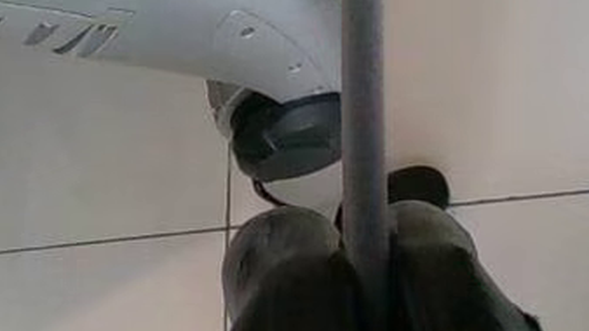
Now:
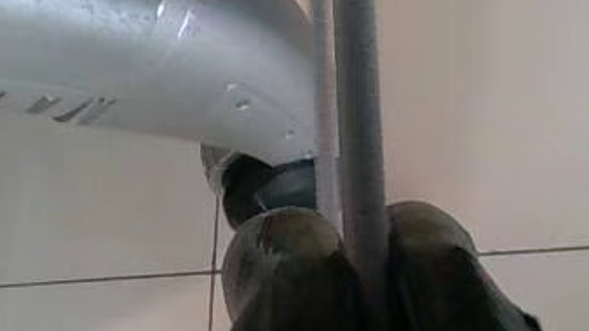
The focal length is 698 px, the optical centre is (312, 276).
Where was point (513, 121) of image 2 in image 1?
[529, 62]
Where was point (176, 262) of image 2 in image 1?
[191, 219]
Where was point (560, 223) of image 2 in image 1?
[579, 166]
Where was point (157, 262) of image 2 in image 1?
[171, 220]
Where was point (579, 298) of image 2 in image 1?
out of view
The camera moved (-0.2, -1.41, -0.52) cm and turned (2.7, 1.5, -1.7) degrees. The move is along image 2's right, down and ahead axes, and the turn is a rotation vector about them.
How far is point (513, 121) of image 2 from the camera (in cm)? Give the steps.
Same point in image 1: (529, 62)
Lens distortion: small
With the camera's turn undone = (529, 62) rotated by (-2.7, -1.5, 1.7) degrees = (512, 105)
Parallax in y = 105 − 121 = -16 px
Pixels from centre = 105 − 276 = -171 px
Depth = (focal length × move down − pixels from centre × move ahead) ÷ parallax = (698 × (-1.41) − (-171) × (-0.52)) ÷ (-16) = (-984.18 − 88.92) ÷ (-16) = -1073.1 ÷ (-16) = 67.1 cm
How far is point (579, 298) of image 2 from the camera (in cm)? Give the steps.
Same point in image 1: out of view, so can't triangulate
Estimated depth ≈ 62.4 cm
